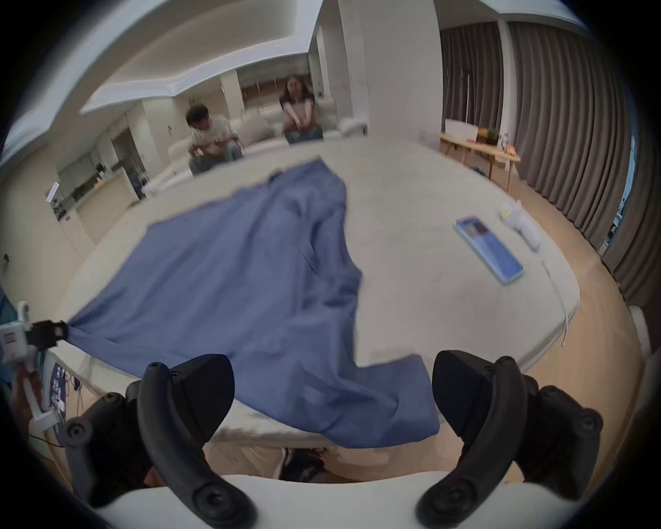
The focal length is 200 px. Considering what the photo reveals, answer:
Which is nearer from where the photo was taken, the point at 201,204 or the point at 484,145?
the point at 201,204

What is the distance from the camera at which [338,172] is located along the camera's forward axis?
0.519 metres

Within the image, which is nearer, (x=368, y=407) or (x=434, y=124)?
(x=368, y=407)

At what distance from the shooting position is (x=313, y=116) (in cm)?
156.8

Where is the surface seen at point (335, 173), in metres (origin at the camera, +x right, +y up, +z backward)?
(0.016, 0.260, -0.516)

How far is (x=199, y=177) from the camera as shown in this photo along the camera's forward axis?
0.850 meters

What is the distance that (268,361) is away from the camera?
0.189 metres

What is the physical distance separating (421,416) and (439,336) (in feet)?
0.290

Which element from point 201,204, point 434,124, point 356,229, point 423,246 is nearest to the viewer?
point 423,246

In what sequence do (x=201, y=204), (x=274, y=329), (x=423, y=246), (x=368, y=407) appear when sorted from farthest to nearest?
(x=201, y=204)
(x=423, y=246)
(x=274, y=329)
(x=368, y=407)

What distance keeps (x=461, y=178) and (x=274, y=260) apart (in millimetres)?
548

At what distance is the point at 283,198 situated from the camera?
0.416 metres

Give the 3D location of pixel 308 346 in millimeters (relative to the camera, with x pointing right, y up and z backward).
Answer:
(-22, -86, -195)

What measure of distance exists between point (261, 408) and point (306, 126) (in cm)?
196.6

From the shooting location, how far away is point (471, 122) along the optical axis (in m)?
2.044

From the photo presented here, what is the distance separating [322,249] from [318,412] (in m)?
0.217

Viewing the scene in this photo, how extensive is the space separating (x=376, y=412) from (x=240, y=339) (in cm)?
16.9

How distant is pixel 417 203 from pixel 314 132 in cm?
162.4

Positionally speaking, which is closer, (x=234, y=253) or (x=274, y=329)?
(x=274, y=329)

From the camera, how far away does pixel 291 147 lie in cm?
89.9

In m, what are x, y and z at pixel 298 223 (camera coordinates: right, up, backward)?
(-0.057, 0.075, -0.344)

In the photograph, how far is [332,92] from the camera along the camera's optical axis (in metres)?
2.583

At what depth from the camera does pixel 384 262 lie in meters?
0.267
